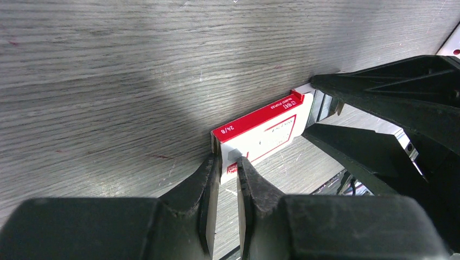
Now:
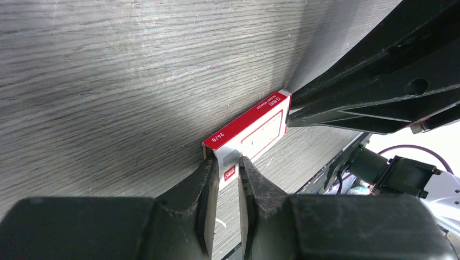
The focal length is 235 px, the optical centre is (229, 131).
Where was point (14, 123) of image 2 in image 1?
[154, 92]
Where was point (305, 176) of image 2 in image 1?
[323, 178]
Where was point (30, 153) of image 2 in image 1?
[155, 116]
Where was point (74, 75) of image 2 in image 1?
[194, 62]
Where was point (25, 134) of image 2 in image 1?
[157, 101]
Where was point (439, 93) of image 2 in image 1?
out of view
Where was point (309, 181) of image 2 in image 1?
[324, 184]
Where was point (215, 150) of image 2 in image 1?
moved
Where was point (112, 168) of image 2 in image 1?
[195, 138]
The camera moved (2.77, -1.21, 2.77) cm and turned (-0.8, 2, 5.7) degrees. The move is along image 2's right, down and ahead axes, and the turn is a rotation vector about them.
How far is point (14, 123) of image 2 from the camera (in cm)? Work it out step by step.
Same point in image 1: (154, 92)
Lens distortion: small
With the camera's turn undone = (154, 92) rotated by (0.8, -2, -5.7) degrees = (141, 96)
Parallax in x = 141 - 14 = 127 px
Pixels from centre = 141 - 229 = -88 px
Depth = (focal length * move right - pixels from centre * move ahead) / parallax = (235 * 2.77 - (-88) * 2.77) / 127 = (650.95 - (-243.76)) / 127 = 894.71 / 127 = 7.0 cm
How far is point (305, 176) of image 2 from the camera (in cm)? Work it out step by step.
Same point in image 1: (323, 178)
Lens distortion: small
With the camera's turn undone = (323, 178) rotated by (0.8, -2, -5.7) degrees = (317, 165)
Parallax in x = 317 - 305 = 12 px
Pixels from centre = 317 - 229 = 88 px
Depth = (focal length * move right - pixels from centre * move ahead) / parallax = (235 * 2.77 - 88 * 2.77) / 12 = (650.95 - 243.76) / 12 = 407.19 / 12 = 33.9 cm
